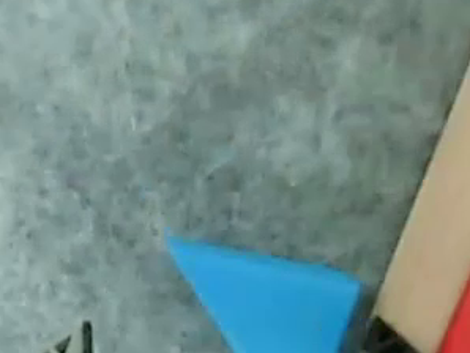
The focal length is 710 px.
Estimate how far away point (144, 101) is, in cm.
11.8
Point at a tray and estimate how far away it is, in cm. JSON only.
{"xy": [462, 224], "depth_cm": 11.7}
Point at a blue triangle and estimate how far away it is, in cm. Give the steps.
Location: (272, 319)
Opposite edges: (231, 348), (345, 272)
Apparent span = sqrt((345 - 231)^2 + (348 - 272)^2) = 137 px
Real span ≈ 2.3 cm
Distance = focal length * real span / apparent span = 710 * 2.3 / 137 = 11.9 cm
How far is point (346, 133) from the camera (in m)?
0.121
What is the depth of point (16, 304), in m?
0.128
